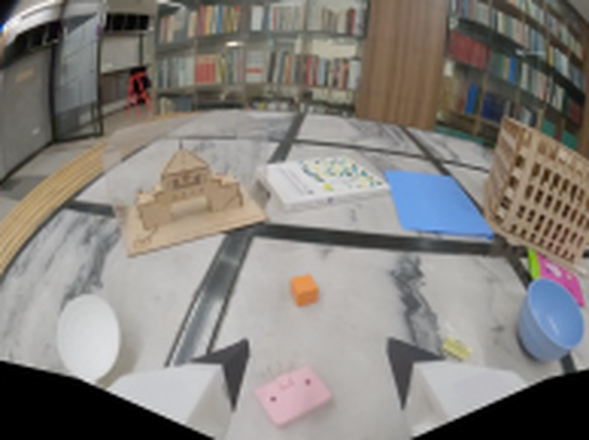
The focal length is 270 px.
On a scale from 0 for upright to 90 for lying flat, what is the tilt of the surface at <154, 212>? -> roughly 3 deg
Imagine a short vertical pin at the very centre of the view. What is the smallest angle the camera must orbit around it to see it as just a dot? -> roughly 57 deg
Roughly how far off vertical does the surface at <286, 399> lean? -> roughly 89 deg
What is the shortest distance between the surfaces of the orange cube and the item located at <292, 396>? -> roughly 105 mm
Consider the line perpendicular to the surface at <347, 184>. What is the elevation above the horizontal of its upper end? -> roughly 88 deg
